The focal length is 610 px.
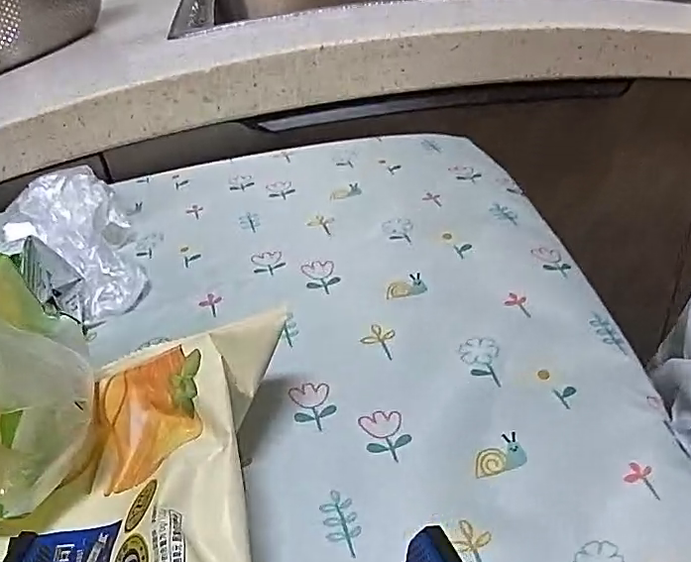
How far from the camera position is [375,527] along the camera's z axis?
0.179 m

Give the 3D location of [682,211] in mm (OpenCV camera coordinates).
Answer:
(324, -78, 524)

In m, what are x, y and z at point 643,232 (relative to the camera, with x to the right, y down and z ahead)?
(0.282, -0.055, 0.531)

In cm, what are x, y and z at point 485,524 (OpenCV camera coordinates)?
(4.5, 7.2, 17.6)

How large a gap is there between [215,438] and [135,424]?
0.117 ft

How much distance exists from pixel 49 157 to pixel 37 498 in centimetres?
30.5

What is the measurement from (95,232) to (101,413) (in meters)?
0.152

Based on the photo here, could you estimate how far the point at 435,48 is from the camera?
39.7 cm

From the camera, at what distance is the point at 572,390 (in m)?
0.217

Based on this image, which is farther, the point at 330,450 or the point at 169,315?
the point at 169,315

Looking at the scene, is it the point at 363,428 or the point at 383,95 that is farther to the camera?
the point at 383,95

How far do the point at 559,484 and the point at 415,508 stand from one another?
49 mm

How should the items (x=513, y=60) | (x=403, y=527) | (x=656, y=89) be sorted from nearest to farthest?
(x=403, y=527) → (x=513, y=60) → (x=656, y=89)

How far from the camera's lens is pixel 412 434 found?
208 mm

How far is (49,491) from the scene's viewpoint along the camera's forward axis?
0.155m

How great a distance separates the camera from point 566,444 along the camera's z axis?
0.197m

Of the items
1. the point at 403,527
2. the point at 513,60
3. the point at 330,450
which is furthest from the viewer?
the point at 513,60

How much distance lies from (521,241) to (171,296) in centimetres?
17.4

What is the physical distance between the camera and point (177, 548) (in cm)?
12.6

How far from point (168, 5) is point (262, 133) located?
1.120 feet

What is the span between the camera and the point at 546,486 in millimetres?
184

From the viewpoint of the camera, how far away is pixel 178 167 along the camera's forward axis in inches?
16.57

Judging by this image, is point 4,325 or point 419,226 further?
point 419,226
